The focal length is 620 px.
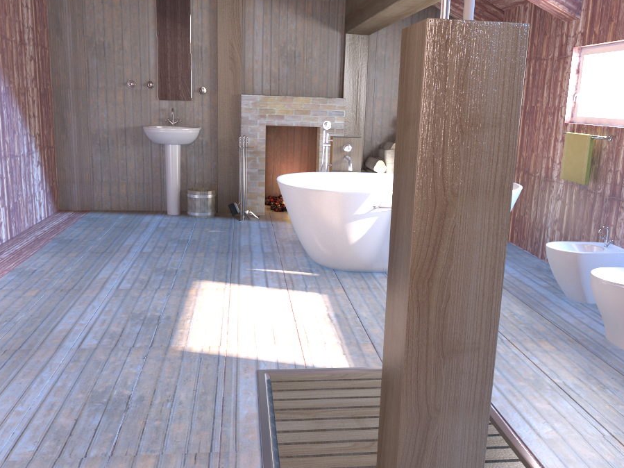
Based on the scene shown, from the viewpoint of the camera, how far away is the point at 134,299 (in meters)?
3.92

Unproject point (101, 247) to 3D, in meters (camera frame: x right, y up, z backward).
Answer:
(-1.76, -0.11, -5.21)

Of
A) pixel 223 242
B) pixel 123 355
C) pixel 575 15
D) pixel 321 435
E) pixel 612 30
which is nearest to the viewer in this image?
pixel 321 435

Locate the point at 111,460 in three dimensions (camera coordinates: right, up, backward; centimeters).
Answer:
(-71, -81, -220)

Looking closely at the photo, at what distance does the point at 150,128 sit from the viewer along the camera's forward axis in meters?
6.31

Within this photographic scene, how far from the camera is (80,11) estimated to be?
6.40 metres

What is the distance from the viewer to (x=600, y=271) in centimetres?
340

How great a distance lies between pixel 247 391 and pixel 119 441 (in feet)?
2.00

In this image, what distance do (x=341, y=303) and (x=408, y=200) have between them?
240 centimetres

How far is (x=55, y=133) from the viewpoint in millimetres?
6627

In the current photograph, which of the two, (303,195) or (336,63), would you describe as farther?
(336,63)

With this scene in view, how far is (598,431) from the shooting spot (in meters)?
2.48

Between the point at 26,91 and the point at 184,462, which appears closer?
the point at 184,462

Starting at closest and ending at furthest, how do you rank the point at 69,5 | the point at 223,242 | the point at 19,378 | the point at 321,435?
the point at 321,435
the point at 19,378
the point at 223,242
the point at 69,5

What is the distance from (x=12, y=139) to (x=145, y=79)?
1633 millimetres

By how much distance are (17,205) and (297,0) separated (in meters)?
3.50

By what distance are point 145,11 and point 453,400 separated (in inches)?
233

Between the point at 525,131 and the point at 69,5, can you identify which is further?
the point at 69,5

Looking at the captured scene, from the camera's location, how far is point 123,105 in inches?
261

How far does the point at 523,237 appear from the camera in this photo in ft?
18.5

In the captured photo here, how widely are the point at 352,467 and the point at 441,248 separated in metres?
1.01

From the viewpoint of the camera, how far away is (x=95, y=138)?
6.68m

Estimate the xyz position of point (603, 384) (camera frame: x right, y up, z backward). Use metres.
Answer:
(1.39, -0.72, -2.91)
